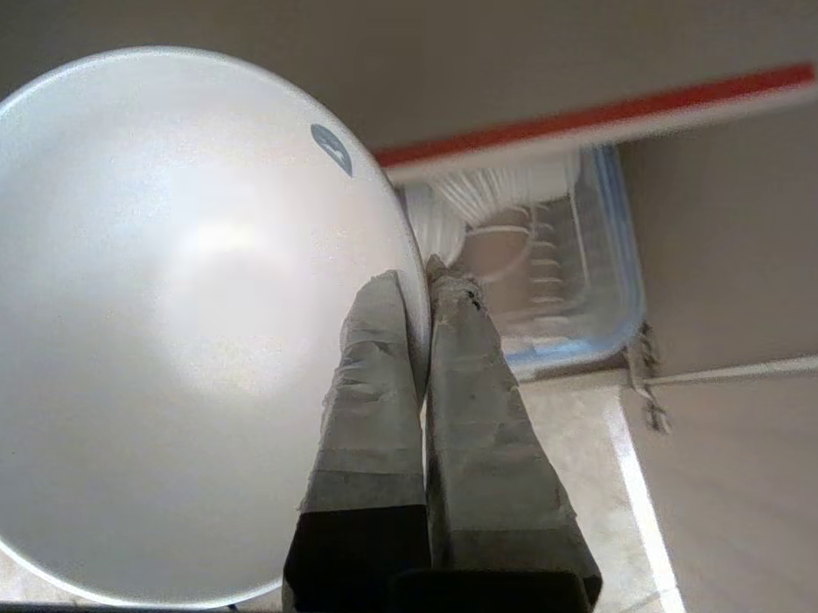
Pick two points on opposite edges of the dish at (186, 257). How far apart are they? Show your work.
Actual size ~ 11.9 cm
Edge pixels: (2, 547), (294, 88)
Size in the image = sqrt((294 - 2)**2 + (547 - 88)**2) = 544 px
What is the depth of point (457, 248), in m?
0.459
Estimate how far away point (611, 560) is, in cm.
63.3
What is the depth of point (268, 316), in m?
0.163
